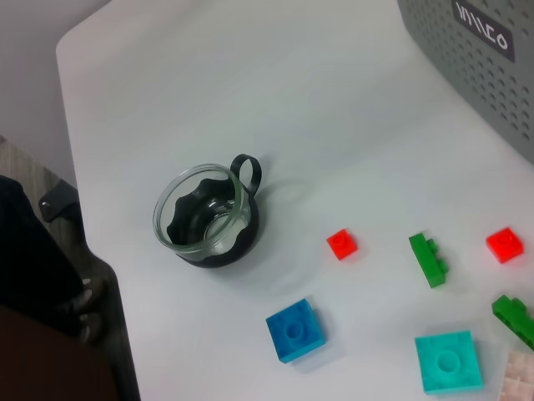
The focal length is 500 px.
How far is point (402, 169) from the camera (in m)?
0.377
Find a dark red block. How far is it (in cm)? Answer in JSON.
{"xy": [505, 246], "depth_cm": 30.9}
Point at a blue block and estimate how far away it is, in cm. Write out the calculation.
Pixel: (294, 327)
Opposite edges: (283, 310), (305, 353)
Span in pixels = sqrt((305 - 283)^2 + (353 - 310)^2) = 48 px
Physical span ≈ 3.2 cm
Distance = focal length * physical span / span in pixels = 500 * 3.2 / 48 = 33.3 cm
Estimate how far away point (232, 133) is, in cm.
47.4
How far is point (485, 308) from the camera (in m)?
0.304
